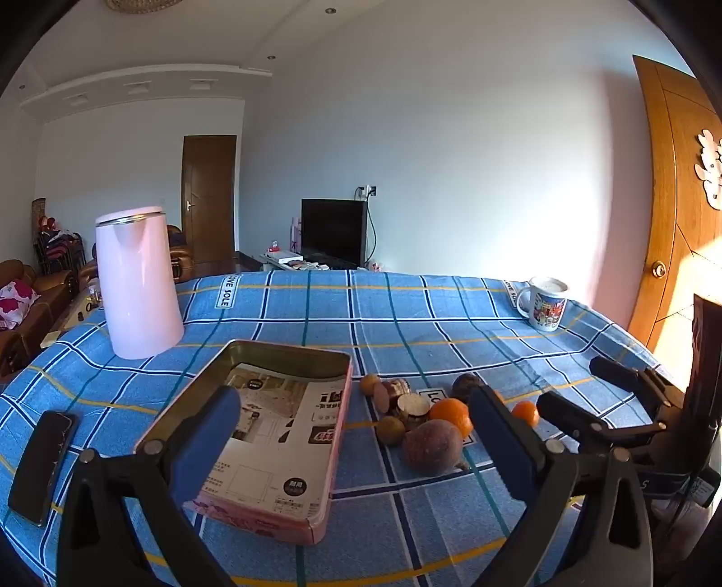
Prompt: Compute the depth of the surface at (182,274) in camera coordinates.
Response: 2.751 metres

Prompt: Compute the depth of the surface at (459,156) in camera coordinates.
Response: 1.238 metres

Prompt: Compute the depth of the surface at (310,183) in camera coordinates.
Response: 2.326 metres

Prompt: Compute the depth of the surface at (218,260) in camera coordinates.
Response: 4.051 metres

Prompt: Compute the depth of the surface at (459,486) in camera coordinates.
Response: 0.185 metres

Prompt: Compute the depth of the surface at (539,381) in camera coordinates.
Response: 0.315 metres

